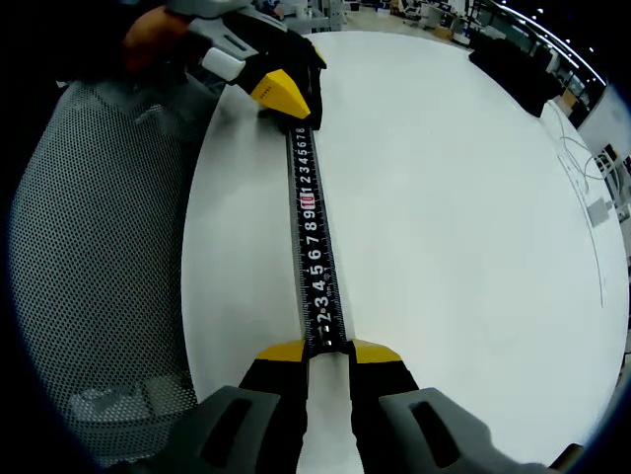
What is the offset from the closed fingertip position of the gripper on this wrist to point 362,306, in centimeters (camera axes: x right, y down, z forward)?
(2.1, -2.0, 0.5)

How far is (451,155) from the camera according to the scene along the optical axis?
0.544 ft

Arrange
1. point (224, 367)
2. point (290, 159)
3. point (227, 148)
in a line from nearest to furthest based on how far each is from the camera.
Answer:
1. point (224, 367)
2. point (290, 159)
3. point (227, 148)

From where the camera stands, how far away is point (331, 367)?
11.9 cm

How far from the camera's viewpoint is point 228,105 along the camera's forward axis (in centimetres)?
21.3

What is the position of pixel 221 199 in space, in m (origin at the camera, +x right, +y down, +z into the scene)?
(-0.088, -0.037, 0.164)

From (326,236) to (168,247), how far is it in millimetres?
153

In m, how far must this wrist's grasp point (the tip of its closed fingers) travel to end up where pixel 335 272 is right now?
0.044

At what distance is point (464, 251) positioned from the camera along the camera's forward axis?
0.137 metres

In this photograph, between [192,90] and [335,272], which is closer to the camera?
[335,272]

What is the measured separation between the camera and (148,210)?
14.7cm

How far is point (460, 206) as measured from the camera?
0.148 m

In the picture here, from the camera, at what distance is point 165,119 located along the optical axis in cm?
16.4

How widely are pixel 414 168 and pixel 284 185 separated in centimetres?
11.2

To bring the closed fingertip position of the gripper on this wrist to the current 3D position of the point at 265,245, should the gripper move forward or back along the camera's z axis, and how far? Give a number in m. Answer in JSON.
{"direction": "forward", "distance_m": 0.023}

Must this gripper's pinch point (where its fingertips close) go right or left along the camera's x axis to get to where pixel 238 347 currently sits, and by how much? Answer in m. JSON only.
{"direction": "left", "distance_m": 0.064}

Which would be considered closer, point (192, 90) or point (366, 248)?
point (366, 248)

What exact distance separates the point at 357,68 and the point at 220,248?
0.298m

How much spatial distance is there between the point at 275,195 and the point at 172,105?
209mm

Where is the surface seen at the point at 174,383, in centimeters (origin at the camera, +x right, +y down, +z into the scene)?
(-13.0, 12.2, 11.6)

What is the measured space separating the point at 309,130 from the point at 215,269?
0.142 m

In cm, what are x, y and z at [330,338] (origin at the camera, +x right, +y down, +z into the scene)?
(0.4, 5.5, 11.3)

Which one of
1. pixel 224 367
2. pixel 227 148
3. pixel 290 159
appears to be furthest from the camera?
pixel 227 148

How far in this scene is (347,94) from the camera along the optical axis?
0.658 feet

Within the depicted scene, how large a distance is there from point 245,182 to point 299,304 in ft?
0.365

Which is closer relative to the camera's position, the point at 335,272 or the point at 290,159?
the point at 335,272

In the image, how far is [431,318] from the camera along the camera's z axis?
0.124 metres
